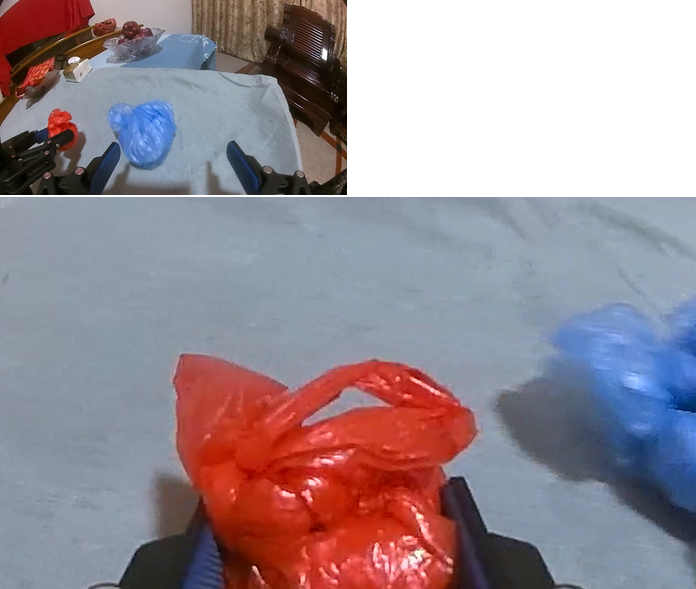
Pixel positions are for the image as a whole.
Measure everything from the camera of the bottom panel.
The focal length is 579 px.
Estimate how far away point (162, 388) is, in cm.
20.6
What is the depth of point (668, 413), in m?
0.15
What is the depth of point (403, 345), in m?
0.23
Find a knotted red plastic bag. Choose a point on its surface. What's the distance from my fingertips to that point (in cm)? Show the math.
Where the fingertips would meet: pixel (337, 504), depth ≈ 13.1 cm
Knotted red plastic bag: pixel (333, 545), depth ≈ 9.5 cm
Forward = object depth - fingertip depth = 9.5 - 13.1 = -3.6 cm
Right of the fingertips ≈ -0.1 cm
Down from the fingertips ≈ -0.2 cm
Straight-line distance = sqrt(forward^2 + right^2 + down^2) = sqrt((-3.6)^2 + (-0.1)^2 + (-0.2)^2) = 3.6 cm
